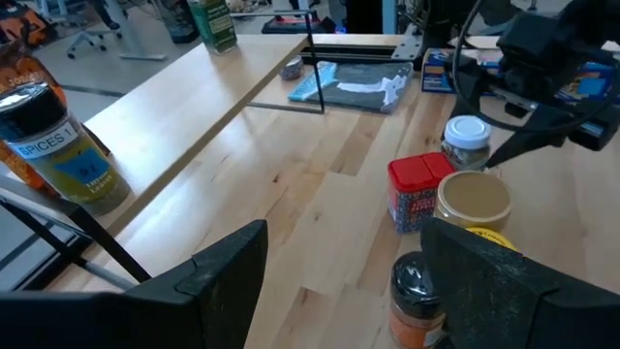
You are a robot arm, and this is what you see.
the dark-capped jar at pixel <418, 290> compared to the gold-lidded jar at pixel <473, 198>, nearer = The dark-capped jar
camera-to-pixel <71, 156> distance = 23 centimeters
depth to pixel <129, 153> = 33 centimeters
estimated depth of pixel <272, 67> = 43 centimeters
